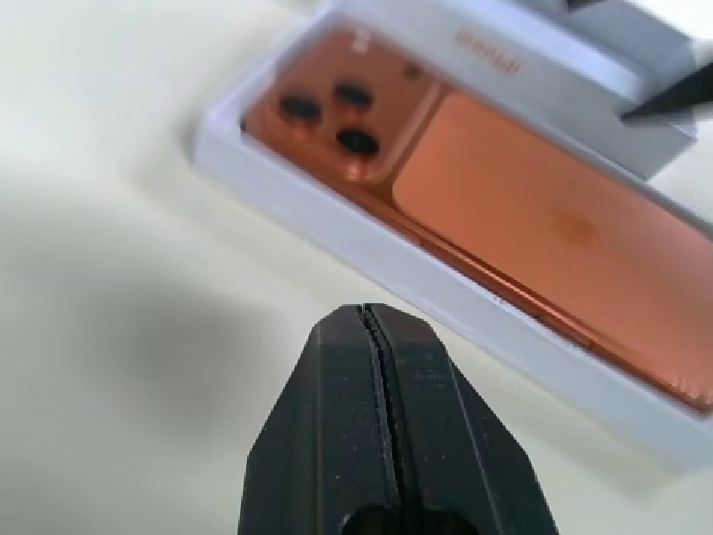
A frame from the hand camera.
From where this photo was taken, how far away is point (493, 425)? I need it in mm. 69 millimetres
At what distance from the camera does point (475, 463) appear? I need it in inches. 2.4 inches
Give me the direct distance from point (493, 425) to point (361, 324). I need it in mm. 23 millimetres
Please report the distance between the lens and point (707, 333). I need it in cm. 18.0 centimetres
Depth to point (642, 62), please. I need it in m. 0.313 metres
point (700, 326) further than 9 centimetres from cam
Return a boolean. True
